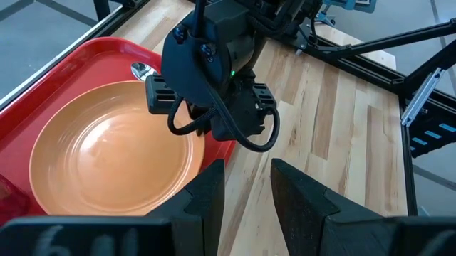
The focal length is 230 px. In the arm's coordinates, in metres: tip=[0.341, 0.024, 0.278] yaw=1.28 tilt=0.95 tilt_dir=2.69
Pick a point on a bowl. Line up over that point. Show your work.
Bowl: pixel (114, 156)
Where the gripper would land: (195, 245)
Offset right in the image ≈ -0.136 m
Offset up in the image ≈ 0.113 m
Image right, in the arm's axes = (cos(yaw), sin(yaw)) = (cos(1.28), sin(1.28)) = (0.287, 0.958)
Image up, in the arm's axes = (-sin(yaw), cos(yaw)) = (-0.958, 0.287)
Move = offset right × image right + offset up × image up = -0.136 × (0.287, 0.958) + 0.113 × (-0.958, 0.287) = (-0.147, -0.098) m
New position = tip + move = (0.341, 0.024) + (-0.147, -0.098) = (0.194, -0.074) m
Length of the move = √((-0.147)² + (-0.098)²) = 0.177 m
Lined up already (within 0.02 m)? 0.177 ≥ 0.02, so no
